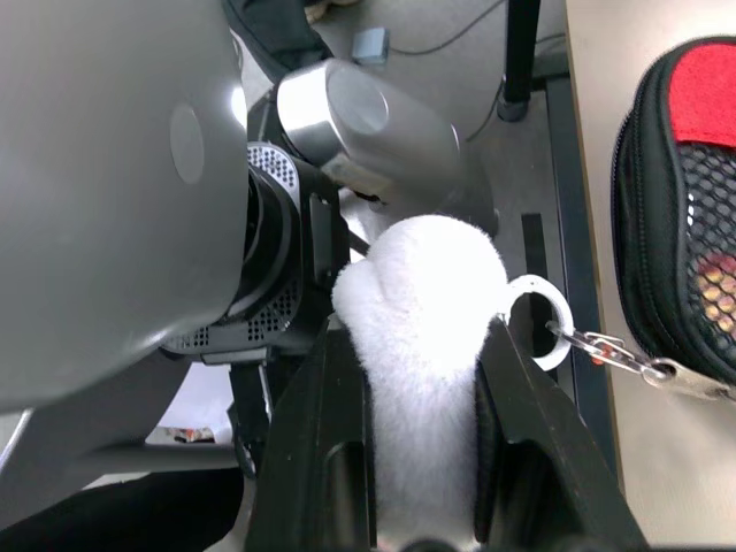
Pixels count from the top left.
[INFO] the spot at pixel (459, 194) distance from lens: 408 millimetres.
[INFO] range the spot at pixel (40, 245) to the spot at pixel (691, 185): 183 millimetres.
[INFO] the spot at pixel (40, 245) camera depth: 94 millimetres.
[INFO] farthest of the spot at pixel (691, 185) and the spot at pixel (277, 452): The spot at pixel (691, 185).
